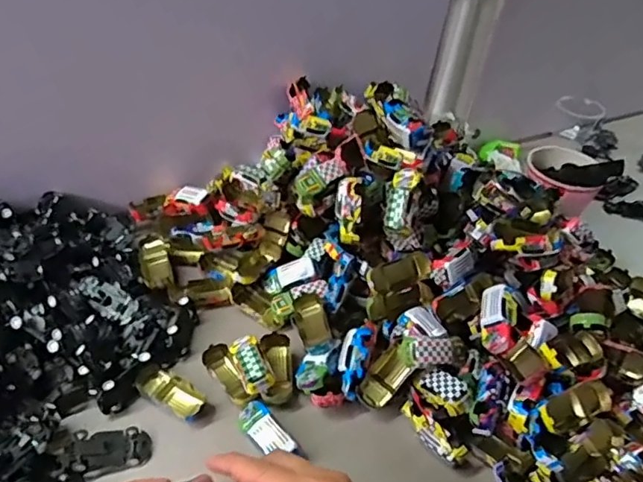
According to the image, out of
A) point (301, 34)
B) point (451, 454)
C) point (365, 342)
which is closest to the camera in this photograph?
point (451, 454)

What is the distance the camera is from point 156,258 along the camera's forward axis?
552 millimetres

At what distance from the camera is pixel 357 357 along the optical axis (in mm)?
456

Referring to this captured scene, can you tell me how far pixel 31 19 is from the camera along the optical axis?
648mm

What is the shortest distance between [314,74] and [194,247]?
265 millimetres

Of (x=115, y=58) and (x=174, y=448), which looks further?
(x=115, y=58)

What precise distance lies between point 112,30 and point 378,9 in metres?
0.323

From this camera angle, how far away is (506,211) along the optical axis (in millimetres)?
516

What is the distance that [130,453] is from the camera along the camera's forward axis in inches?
15.94

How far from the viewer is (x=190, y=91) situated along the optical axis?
687 millimetres

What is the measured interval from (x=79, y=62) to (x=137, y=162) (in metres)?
0.136

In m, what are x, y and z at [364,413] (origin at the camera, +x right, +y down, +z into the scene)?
(0.036, 0.147, 0.450)

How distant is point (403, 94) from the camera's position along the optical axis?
1.856 feet

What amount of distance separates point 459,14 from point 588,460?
485 millimetres

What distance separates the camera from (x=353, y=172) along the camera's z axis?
54.7cm

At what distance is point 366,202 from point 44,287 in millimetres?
316

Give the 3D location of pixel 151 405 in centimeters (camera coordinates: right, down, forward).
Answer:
(-14.3, 13.9, 44.2)

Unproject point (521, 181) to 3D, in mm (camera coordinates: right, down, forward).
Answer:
(203, -60, 556)

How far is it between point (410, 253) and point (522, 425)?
7.53 inches

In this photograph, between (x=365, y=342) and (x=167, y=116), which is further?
(x=167, y=116)

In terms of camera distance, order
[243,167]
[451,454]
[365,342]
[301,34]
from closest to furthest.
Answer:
[451,454] → [365,342] → [243,167] → [301,34]

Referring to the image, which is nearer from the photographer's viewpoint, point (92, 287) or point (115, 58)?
point (92, 287)

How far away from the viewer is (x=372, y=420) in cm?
44.6
